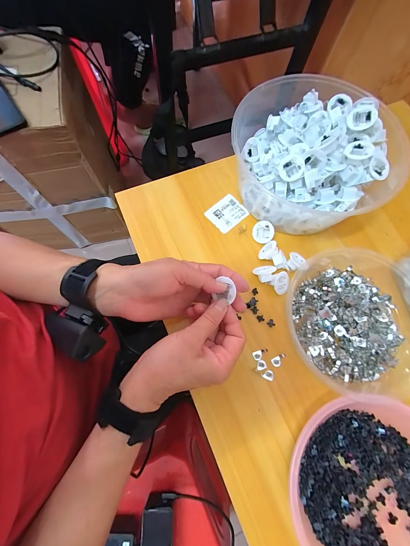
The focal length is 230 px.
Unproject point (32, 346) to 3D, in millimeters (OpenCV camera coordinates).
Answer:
(-171, 74, 232)

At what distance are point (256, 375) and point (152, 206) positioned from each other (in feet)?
0.96

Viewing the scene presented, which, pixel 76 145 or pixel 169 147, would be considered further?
pixel 169 147

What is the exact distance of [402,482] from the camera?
10.72 inches

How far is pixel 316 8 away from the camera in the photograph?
1.646 ft

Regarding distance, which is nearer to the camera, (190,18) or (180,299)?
(180,299)

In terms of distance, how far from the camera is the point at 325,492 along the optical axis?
0.844 feet

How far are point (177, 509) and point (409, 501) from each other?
0.42 meters

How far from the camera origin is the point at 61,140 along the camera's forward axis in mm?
471

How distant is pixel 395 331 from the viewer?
322 millimetres

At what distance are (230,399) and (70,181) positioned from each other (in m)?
0.61

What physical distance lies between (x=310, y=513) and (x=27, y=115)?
74.3cm

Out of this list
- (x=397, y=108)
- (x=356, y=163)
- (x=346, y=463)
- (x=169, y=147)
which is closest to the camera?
(x=346, y=463)

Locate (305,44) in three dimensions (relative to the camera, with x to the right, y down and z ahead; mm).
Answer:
(242, -553, 565)

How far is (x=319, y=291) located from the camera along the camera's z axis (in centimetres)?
32.5

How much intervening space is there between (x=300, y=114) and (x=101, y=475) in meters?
0.49

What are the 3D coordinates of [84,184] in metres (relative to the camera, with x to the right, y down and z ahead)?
(-0.310, -0.228, 0.601)

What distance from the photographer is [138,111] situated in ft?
3.07

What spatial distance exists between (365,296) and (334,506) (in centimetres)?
24.6

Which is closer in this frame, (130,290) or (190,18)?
(130,290)

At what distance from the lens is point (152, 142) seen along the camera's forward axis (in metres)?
0.72

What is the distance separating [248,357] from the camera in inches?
12.40

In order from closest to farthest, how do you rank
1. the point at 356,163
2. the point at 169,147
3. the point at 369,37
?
the point at 356,163, the point at 369,37, the point at 169,147
